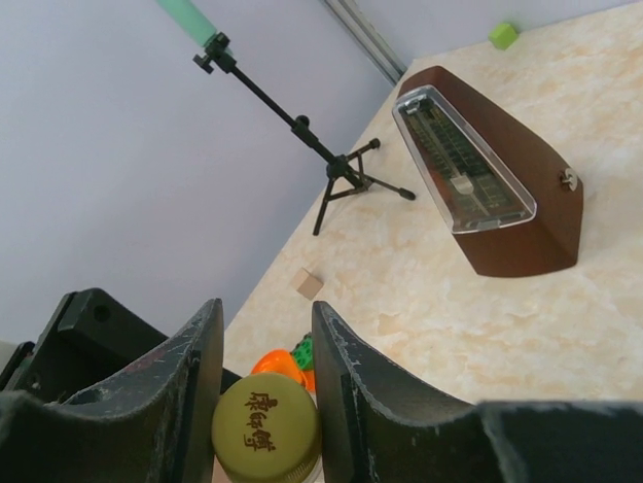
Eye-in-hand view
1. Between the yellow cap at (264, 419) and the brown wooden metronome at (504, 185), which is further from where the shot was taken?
Farther: the brown wooden metronome
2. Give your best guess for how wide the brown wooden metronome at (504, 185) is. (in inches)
Around 4.2 inches, I'd say.
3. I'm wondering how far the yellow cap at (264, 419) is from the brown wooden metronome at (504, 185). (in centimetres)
Just about 31.8 centimetres.
